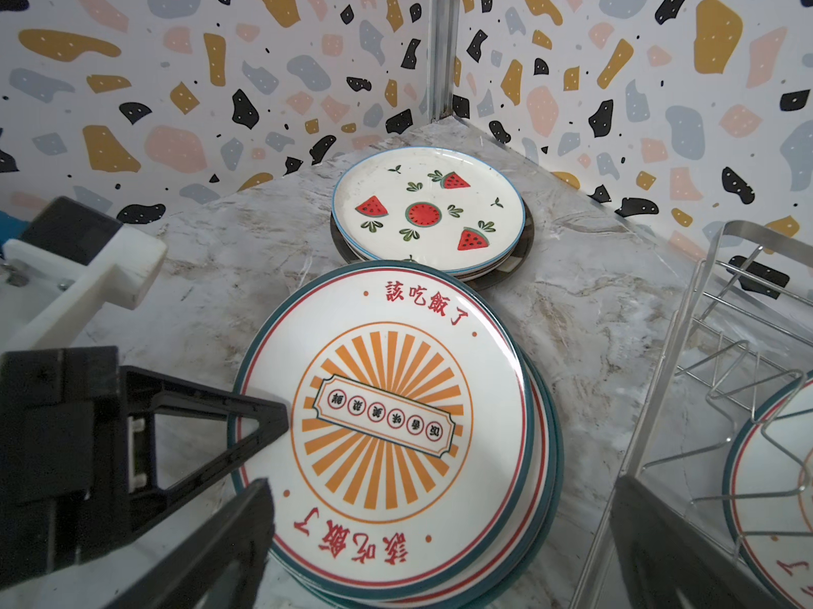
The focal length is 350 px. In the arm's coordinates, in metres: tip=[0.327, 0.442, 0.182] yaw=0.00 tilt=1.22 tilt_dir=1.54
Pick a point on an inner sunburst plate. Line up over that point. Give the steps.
Inner sunburst plate: pixel (388, 353)
Spot straight below the gripper: (426, 566)
Gap right in the image ≈ -0.030 m
Gap up in the image ≈ 0.114 m
Image right, in the arm's axes = (cos(yaw), sin(yaw)) = (cos(0.00), sin(0.00)) = (1.000, 0.000)
Image up, in the arm's axes = (-sin(yaw), cos(yaw)) = (0.000, 1.000)
Move = gap right × image right + gap up × image up = -0.030 × (1.000, 0.000) + 0.114 × (0.000, 1.000) = (-0.030, 0.114) m
Target = tip + move = (0.327, 0.442) + (-0.030, 0.114) = (0.297, 0.556) m
Distance to move = √((-0.030)² + 0.114²) = 0.118 m
Lined up before moving (within 0.02 m)? 0.118 ≥ 0.02, so no
